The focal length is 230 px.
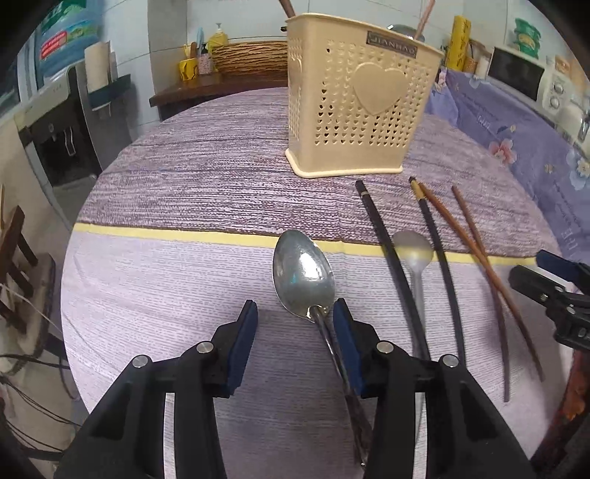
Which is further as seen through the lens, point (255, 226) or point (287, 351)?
point (255, 226)

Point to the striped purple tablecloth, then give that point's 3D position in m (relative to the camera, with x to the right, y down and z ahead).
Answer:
(184, 206), at (-0.099, -0.037, 0.183)

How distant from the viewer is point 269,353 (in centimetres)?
11.4

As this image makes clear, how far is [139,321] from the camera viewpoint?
0.116 meters

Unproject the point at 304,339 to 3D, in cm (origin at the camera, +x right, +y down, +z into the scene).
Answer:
(0.5, 5.2, 12.0)

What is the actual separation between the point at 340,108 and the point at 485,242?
0.658 feet

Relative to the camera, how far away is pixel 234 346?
3.04 inches

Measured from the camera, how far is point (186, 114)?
344mm

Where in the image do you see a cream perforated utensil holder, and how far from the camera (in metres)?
(353, 107), 0.162 metres

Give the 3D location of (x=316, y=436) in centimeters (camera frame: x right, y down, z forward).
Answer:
(1.1, 9.7, 8.5)

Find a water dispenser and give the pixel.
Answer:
(55, 140)

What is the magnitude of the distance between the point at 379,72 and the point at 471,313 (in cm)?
20.6

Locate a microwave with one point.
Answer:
(516, 70)

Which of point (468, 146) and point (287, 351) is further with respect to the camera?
point (468, 146)

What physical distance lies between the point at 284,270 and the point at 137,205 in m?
0.170

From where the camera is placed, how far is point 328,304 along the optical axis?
0.120m

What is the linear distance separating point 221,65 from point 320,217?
0.793m

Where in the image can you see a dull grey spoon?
(412,254)

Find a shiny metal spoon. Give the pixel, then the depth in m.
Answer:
(302, 272), 0.123 m

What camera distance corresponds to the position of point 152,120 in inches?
26.00

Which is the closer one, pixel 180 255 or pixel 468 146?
pixel 180 255

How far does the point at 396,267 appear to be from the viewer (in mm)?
148

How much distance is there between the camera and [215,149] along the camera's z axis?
0.248 m
